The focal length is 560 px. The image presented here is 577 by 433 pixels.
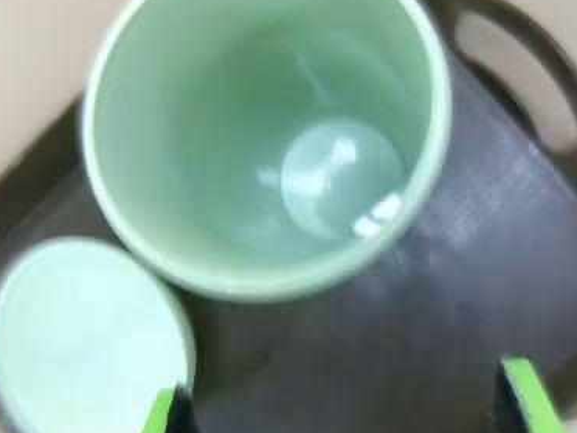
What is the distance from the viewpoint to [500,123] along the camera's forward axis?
26.4 cm

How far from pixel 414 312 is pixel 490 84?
12.1cm

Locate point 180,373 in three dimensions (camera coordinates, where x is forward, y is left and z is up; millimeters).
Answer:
(278, 55, -80)

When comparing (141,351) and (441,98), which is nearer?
(441,98)

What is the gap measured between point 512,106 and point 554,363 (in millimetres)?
131

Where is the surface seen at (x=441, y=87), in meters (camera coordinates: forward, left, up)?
(0.115, -0.033, 0.027)

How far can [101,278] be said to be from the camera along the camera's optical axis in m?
0.29

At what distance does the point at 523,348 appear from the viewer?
0.848 feet

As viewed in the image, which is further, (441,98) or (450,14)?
(450,14)

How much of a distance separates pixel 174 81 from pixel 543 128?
192mm

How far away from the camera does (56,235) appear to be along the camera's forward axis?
1.048 ft

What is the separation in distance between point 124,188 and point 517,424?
10.8 cm

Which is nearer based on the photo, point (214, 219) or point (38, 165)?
point (214, 219)

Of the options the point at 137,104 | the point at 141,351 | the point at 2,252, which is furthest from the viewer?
the point at 2,252

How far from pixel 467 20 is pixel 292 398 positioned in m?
0.22

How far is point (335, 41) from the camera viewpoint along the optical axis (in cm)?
17.9

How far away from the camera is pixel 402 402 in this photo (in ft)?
0.89

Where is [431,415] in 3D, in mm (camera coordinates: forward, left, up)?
(268, -72, -101)

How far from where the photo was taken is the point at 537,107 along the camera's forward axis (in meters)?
0.26

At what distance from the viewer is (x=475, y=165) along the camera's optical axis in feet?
0.87

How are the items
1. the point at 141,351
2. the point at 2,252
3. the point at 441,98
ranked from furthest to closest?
the point at 2,252
the point at 141,351
the point at 441,98

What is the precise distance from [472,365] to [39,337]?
22.9 cm

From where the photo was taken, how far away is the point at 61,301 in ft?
0.95
